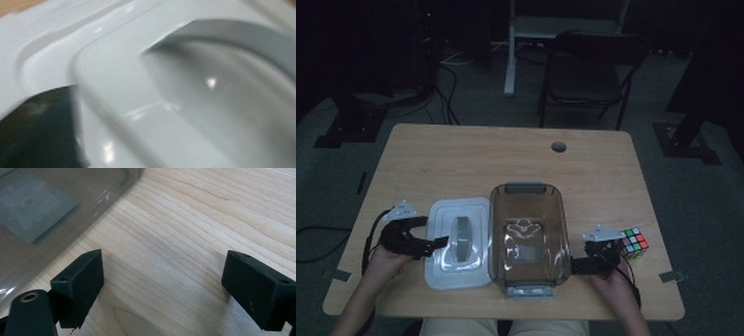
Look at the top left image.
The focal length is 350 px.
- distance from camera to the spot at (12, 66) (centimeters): 16
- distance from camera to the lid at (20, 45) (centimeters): 17
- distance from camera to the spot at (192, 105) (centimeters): 17
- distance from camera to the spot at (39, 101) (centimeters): 9
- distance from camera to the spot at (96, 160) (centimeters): 15
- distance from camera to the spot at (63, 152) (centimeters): 8
